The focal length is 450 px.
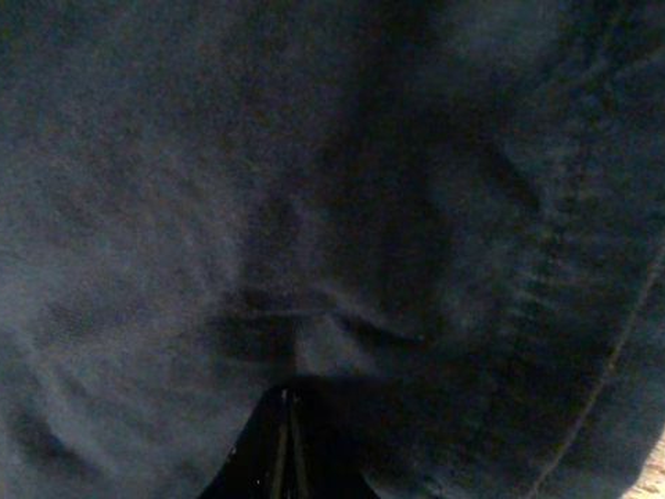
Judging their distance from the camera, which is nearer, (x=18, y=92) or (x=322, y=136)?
(x=322, y=136)

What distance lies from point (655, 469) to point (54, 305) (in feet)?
0.43

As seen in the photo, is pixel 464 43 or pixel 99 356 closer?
pixel 464 43

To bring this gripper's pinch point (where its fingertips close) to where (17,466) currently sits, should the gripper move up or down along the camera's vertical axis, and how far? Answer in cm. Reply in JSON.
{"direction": "down", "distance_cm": 3.1}

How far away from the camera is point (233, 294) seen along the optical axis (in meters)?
0.09

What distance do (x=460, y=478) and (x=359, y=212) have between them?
5.5cm

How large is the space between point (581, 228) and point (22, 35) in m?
0.13

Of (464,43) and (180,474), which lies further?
(180,474)

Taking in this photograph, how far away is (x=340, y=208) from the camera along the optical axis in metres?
0.09

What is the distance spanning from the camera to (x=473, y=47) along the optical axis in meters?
0.08

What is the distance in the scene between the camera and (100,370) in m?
0.11

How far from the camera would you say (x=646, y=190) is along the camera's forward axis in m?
0.07

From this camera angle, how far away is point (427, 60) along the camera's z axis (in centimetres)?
7.8

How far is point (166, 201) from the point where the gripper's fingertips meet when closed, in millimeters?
53

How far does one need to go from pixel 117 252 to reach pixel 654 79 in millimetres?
107

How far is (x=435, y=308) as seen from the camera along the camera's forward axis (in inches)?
3.31

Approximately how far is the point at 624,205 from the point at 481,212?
0.02 m

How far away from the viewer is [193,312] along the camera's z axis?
9.8cm

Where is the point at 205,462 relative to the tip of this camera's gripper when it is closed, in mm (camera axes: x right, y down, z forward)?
(-21, 16, 10)

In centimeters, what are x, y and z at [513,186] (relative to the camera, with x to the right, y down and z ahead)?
(3.1, -1.1, 8.0)

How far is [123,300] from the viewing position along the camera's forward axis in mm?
105

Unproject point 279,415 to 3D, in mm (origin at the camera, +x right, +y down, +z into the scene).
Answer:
(-10, 29, 79)

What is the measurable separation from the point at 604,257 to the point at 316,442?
2.19 inches

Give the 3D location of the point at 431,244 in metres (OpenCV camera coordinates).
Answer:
(0.018, -0.001, 0.083)

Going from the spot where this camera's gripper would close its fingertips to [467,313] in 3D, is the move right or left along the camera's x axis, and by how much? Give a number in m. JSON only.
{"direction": "right", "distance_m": 0.034}
